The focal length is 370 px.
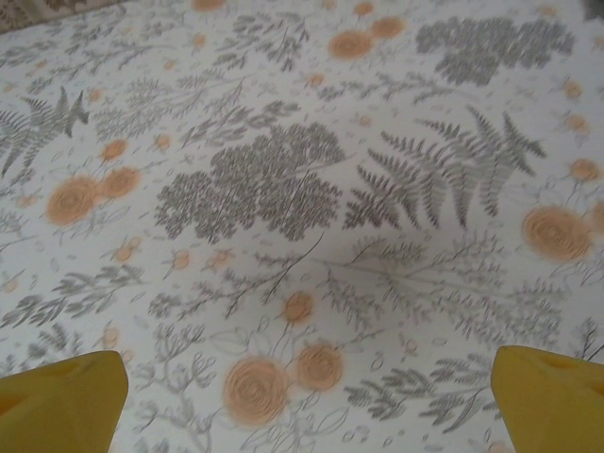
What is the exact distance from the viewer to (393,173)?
10.90 inches

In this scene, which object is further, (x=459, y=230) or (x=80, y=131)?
(x=80, y=131)

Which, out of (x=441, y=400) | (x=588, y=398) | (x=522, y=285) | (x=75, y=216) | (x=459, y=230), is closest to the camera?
(x=588, y=398)

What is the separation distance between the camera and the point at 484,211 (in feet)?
0.83

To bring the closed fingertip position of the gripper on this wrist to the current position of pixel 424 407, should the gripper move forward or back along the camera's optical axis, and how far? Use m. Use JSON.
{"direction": "forward", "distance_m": 0.112}

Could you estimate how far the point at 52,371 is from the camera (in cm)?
7.9

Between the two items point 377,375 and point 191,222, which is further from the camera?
point 191,222

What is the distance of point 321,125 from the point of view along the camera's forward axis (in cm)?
30.7

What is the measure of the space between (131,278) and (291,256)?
0.12 meters

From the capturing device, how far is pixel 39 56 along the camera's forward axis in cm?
40.4

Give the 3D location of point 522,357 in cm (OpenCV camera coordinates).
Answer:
(4.9, 3.0, 8.3)

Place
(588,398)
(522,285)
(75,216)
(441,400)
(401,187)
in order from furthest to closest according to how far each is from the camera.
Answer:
(75,216)
(401,187)
(522,285)
(441,400)
(588,398)

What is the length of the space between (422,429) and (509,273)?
0.359ft

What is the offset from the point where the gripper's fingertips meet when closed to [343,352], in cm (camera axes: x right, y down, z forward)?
(2.2, 4.1, 13.1)

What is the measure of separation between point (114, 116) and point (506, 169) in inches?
13.41

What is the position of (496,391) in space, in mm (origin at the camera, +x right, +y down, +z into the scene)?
(49, 42, 93)

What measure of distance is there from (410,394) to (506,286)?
0.09m

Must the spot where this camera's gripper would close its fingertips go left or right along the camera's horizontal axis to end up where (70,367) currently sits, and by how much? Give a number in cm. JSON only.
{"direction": "left", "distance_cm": 5.3}

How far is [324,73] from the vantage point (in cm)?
33.4

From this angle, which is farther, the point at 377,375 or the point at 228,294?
the point at 228,294

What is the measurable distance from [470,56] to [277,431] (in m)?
0.33

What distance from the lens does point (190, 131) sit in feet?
1.06

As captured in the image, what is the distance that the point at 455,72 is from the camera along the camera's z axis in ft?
1.03

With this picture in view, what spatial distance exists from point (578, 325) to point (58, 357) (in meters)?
0.33

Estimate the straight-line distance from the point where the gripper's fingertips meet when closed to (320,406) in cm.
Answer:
13.8

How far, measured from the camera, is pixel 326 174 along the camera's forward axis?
0.28 metres

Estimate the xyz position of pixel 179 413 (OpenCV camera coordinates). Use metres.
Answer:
(-0.075, 0.113, 0.221)
